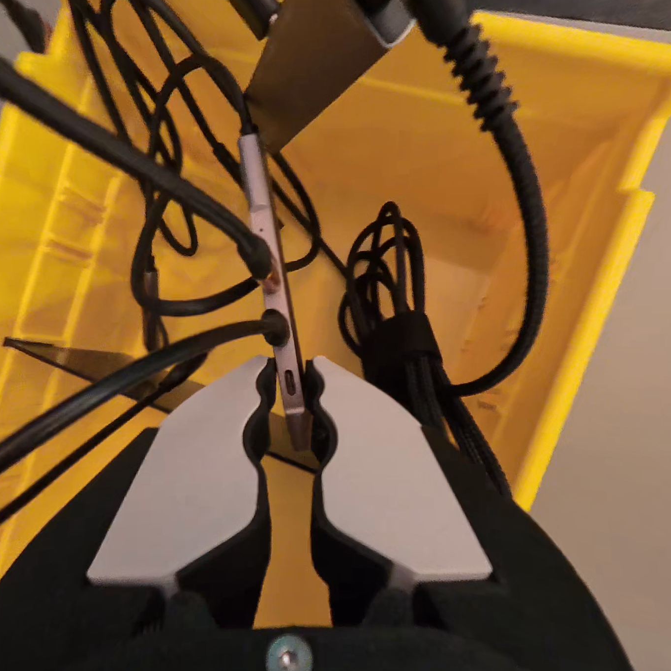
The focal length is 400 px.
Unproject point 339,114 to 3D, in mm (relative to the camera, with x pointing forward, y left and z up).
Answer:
(177, 0, 89)

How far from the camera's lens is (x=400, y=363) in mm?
141

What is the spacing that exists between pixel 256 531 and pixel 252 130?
125mm

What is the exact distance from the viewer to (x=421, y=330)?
0.476 feet

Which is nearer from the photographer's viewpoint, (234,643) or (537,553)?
(234,643)

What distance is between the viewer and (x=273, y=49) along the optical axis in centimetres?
10.5

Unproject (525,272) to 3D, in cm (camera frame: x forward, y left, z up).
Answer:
(17.2, -7.4, 2.3)

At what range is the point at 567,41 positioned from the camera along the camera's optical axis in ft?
0.41

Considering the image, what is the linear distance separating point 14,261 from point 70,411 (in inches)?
5.21

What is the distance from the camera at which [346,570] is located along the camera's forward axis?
0.220ft

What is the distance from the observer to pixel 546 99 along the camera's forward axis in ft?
0.46

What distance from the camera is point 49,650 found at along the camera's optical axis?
1.81 inches

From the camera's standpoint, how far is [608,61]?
4.90 inches

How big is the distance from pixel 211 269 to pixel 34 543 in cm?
19.4

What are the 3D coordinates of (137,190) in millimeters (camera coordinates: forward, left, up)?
(210, 105, 75)

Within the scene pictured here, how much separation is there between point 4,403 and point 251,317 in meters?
0.13

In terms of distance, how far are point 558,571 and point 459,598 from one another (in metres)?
0.02

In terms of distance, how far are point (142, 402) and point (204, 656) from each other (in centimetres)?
12.2

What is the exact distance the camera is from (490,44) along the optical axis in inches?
5.11
